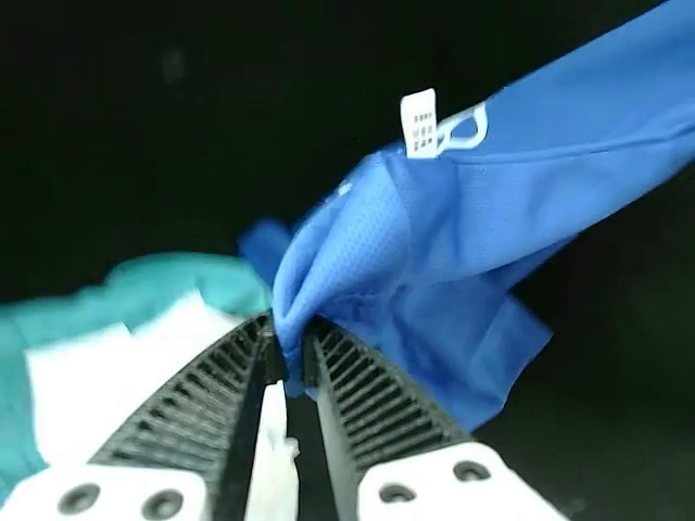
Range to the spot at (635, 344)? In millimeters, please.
282 mm

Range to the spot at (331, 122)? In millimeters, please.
316 mm

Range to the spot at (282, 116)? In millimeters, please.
320 mm

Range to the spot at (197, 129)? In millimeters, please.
320 mm

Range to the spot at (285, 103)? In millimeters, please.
320 mm

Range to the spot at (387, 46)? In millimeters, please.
309 mm

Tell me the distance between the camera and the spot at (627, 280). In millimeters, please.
283 mm

